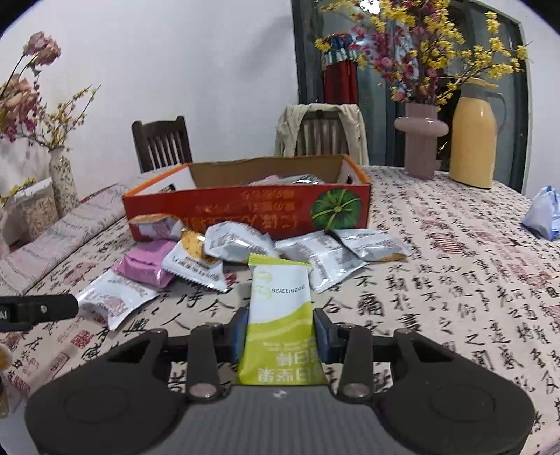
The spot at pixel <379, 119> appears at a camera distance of 193.6 centimetres.
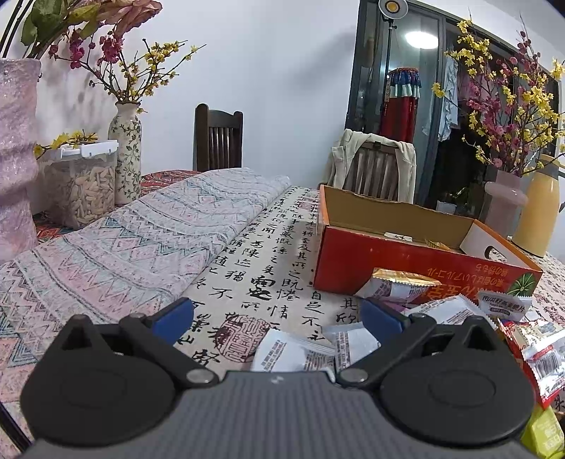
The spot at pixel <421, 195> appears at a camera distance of 199.6 centimetres.
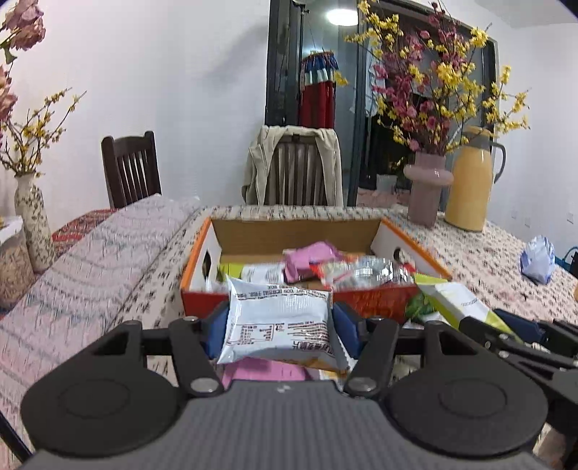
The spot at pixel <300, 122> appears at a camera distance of 152.7 centimetres.
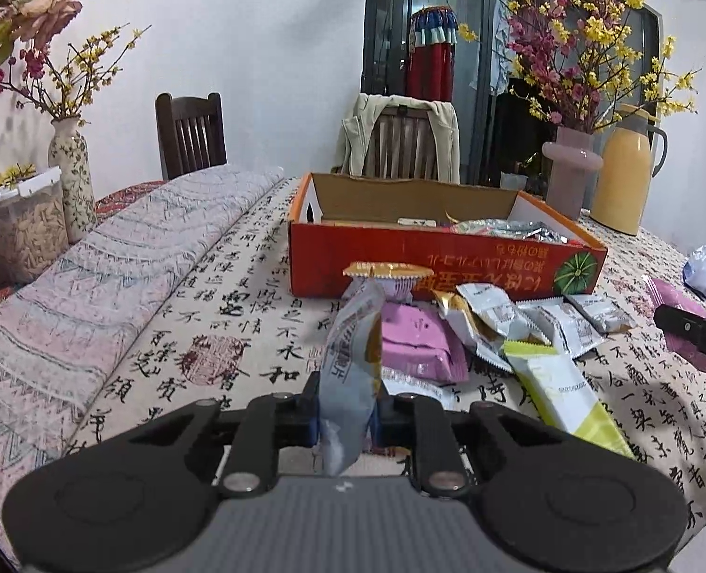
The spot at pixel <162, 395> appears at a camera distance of 19.6 centimetres.
